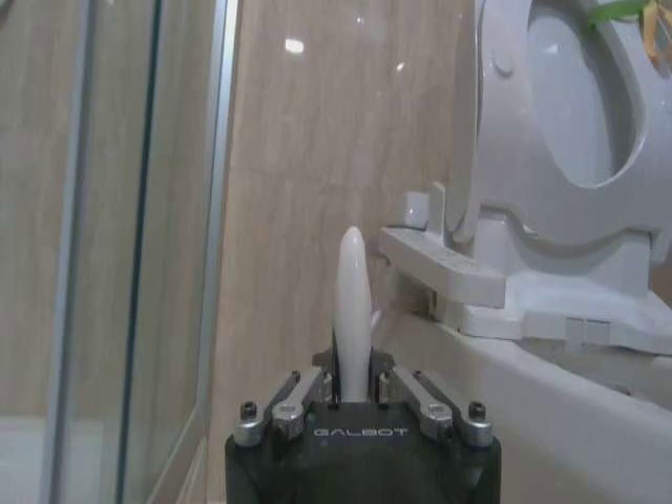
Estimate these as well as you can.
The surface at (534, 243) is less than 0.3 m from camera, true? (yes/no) No.
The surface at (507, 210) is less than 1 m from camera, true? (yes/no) Yes.
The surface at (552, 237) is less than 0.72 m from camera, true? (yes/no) Yes.
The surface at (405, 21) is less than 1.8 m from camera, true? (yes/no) Yes.
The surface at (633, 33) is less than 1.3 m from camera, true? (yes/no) Yes.
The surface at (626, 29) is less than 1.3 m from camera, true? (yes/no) Yes.
